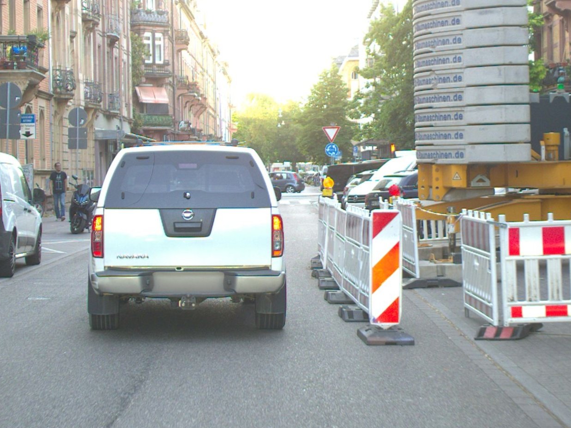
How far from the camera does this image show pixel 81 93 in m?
56.2

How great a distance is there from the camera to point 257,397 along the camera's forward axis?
1081 centimetres

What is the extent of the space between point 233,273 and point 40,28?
38373mm

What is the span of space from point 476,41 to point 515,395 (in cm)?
1193

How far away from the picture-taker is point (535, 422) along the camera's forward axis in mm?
9932

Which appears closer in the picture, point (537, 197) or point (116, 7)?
point (537, 197)

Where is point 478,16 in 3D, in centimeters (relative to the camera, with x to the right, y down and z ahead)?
(274, -278, 2241)

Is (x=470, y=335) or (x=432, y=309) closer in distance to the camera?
(x=470, y=335)

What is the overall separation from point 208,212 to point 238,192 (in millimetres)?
1585

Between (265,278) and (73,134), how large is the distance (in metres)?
44.1

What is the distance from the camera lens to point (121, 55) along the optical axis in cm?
7176

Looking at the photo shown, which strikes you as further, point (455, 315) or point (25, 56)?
point (25, 56)

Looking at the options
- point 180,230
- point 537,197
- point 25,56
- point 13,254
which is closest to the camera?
point 180,230

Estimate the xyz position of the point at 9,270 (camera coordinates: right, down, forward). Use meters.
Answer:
(-3.87, 0.79, 22.19)

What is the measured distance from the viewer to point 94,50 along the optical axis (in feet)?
206

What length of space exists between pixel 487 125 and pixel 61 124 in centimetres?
3354

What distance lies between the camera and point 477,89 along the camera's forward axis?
887 inches

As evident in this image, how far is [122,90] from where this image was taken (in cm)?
7187

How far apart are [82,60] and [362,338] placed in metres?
45.6

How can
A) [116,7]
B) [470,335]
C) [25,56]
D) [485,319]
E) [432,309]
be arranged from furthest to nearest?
1. [116,7]
2. [25,56]
3. [432,309]
4. [485,319]
5. [470,335]

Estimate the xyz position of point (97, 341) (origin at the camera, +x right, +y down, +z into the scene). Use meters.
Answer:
(-1.69, 1.14, 14.16)

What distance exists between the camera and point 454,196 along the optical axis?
916 inches

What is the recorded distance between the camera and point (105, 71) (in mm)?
67594
